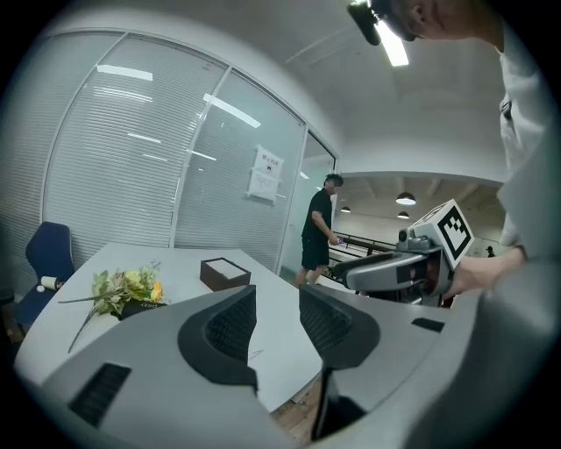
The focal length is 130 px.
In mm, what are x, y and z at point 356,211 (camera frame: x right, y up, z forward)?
(2696, 370, 4265)

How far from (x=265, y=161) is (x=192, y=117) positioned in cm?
72.9

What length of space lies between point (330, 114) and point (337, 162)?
3.004 feet

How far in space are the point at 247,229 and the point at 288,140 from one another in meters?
1.10

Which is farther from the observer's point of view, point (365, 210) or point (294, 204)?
point (365, 210)

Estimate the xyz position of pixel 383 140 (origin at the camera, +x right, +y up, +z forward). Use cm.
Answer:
(187.8, 147.8, 180.1)

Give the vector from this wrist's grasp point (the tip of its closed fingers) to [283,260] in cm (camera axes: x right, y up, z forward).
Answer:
(4.3, -45.0, 156.8)

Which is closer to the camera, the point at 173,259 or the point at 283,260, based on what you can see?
the point at 173,259

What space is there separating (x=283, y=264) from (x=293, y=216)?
648 millimetres

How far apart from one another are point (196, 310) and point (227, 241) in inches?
43.54

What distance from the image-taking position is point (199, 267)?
633mm

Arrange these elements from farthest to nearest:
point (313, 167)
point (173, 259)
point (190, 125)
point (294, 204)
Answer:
1. point (313, 167)
2. point (294, 204)
3. point (190, 125)
4. point (173, 259)

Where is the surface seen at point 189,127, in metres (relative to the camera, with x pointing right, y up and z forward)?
(-0.652, 0.689, 0.728)

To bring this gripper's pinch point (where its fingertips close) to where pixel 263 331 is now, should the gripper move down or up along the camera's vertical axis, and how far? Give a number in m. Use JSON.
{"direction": "down", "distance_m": 0.285}

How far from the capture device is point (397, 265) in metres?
0.11

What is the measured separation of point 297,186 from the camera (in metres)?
1.56

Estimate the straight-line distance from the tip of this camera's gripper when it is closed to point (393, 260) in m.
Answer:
0.13

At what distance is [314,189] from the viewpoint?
196.0 centimetres

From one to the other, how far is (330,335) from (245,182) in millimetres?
1187

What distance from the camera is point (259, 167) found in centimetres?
118.4

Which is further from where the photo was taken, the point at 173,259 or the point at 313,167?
the point at 313,167

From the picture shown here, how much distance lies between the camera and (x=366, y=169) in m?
2.02

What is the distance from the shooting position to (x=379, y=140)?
1861 mm

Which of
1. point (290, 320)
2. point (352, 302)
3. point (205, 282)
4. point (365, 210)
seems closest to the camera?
point (352, 302)

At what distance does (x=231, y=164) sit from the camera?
1013mm

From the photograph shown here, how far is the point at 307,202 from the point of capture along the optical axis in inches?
74.08

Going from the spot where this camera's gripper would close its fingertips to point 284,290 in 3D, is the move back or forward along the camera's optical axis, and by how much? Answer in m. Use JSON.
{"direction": "forward", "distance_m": 0.509}
